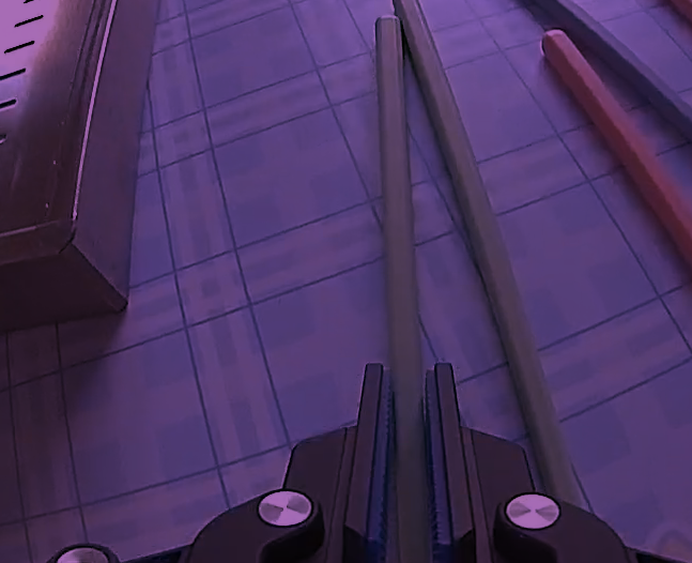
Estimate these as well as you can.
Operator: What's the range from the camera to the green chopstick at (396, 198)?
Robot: 155 millimeters
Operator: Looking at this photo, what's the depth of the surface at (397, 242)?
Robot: 148 millimeters
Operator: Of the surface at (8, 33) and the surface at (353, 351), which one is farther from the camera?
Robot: the surface at (8, 33)
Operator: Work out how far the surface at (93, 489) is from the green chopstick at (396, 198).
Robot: 98 millimeters
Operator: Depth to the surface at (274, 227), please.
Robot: 159 millimeters
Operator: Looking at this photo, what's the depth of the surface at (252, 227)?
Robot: 160 millimeters
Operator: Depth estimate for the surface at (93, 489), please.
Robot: 135 millimeters
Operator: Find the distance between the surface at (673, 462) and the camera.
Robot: 117 millimeters
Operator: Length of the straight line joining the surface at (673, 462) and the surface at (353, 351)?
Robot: 71 millimeters
